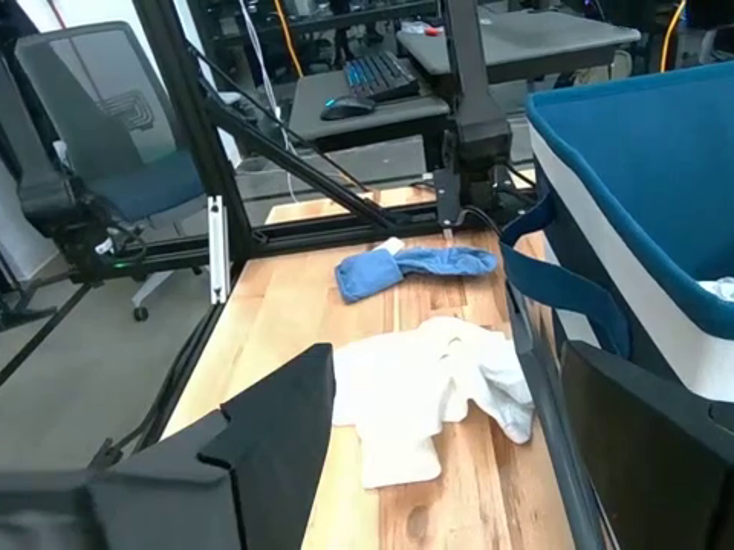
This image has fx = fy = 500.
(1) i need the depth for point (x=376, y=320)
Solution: 24.2 inches
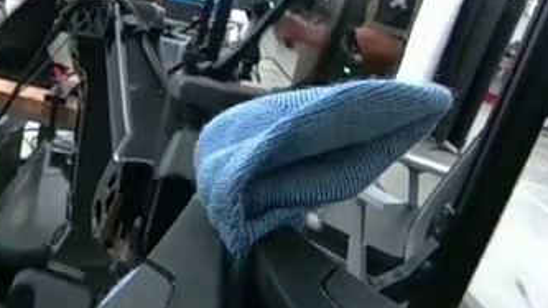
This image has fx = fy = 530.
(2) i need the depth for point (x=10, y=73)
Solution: 55.5 inches
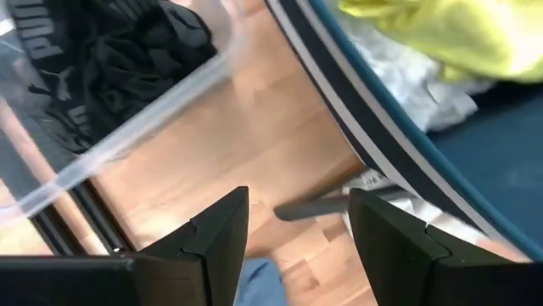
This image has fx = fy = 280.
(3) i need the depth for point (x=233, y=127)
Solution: 14.4 inches
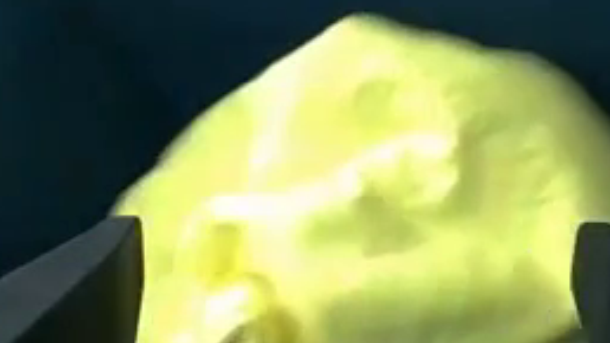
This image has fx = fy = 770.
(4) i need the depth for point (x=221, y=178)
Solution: 15.2 inches
